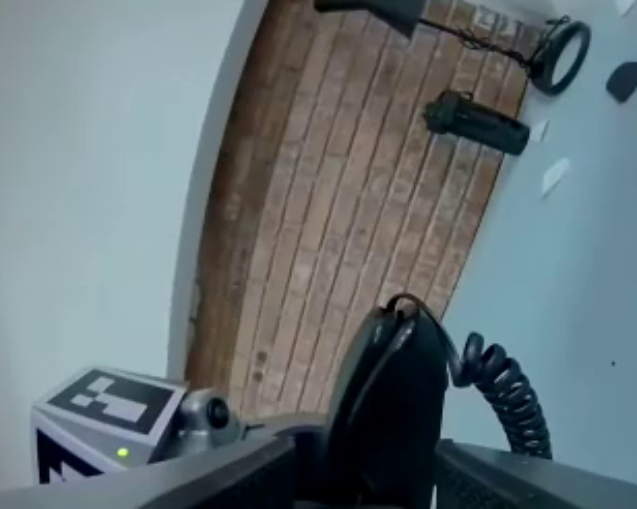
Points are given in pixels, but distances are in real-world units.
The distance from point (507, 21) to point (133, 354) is 128.0 centimetres.
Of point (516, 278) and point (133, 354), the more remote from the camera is point (133, 354).
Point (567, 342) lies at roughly 25.0 centimetres from the camera.
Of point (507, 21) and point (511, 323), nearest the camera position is point (511, 323).
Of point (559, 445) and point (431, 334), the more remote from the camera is point (559, 445).
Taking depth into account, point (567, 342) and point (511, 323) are 13.5 centimetres apart.
